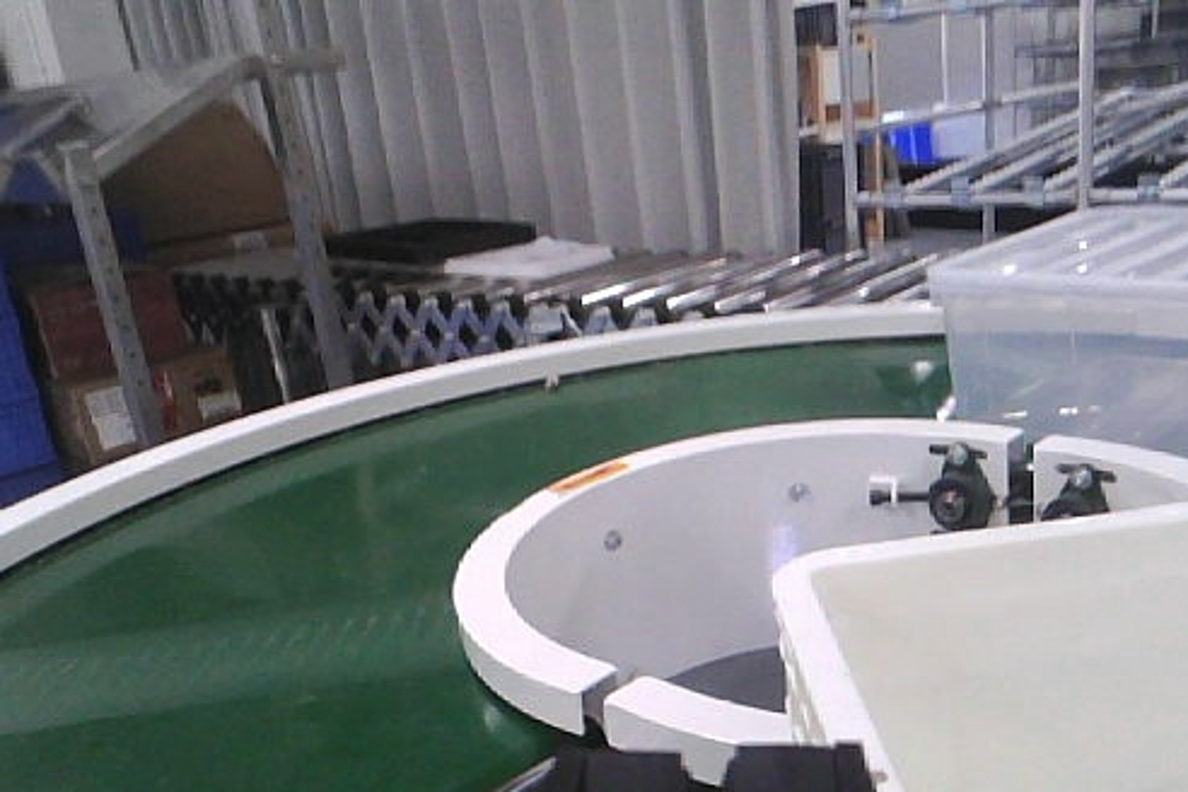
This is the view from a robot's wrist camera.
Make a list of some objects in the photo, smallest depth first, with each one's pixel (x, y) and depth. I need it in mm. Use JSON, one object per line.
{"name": "metal roller conveyor", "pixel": [846, 278], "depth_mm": 2316}
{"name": "metal roller conveyor", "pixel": [624, 266], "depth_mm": 2691}

